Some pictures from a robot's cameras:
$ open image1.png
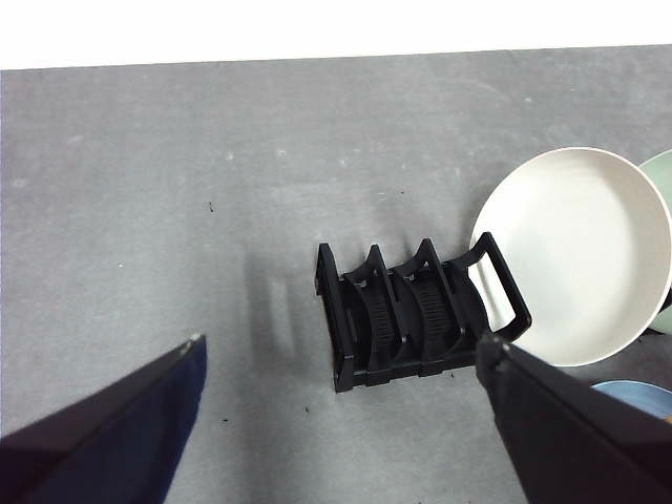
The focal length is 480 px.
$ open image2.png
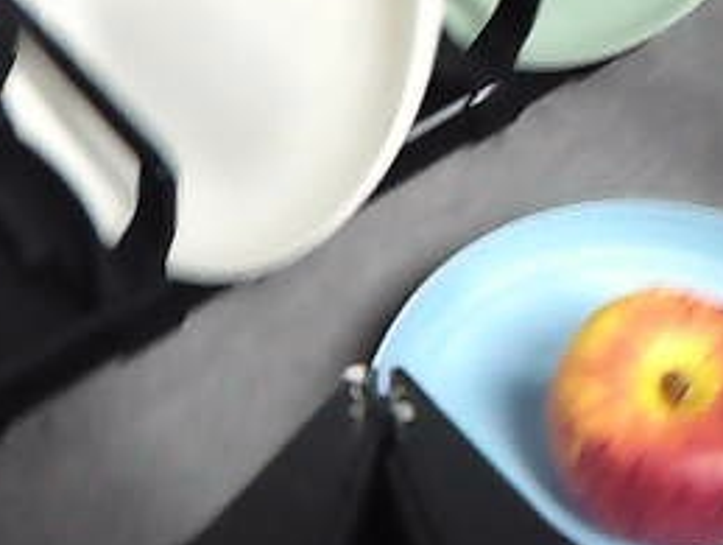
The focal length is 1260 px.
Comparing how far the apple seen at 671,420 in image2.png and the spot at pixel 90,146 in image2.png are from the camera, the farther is the spot at pixel 90,146 in image2.png.
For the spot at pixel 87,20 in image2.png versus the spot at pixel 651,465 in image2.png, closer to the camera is the spot at pixel 651,465 in image2.png.
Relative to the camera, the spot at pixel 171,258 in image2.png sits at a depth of 401 mm.
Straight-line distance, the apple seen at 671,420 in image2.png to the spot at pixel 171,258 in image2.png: 160 mm.
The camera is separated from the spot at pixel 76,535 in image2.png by 387 mm.
